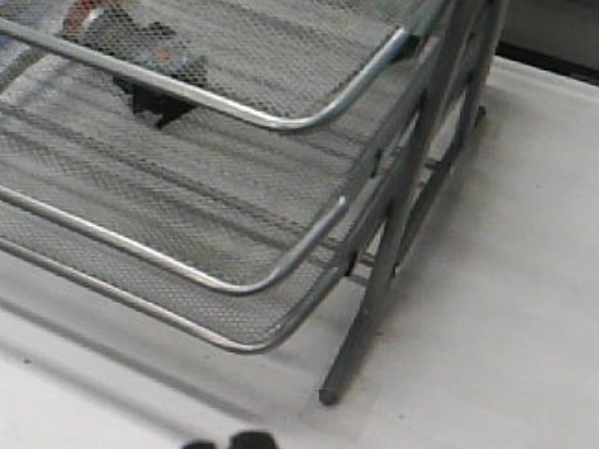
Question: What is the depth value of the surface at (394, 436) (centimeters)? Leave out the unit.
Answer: 44.3

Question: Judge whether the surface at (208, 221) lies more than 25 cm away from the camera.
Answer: Yes

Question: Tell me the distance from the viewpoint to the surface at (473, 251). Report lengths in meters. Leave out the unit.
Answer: 0.547

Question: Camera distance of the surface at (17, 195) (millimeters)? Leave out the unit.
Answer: 401

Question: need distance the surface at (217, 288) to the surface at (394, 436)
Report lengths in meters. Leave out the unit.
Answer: 0.139

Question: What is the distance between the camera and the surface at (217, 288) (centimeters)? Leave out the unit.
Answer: 35.6

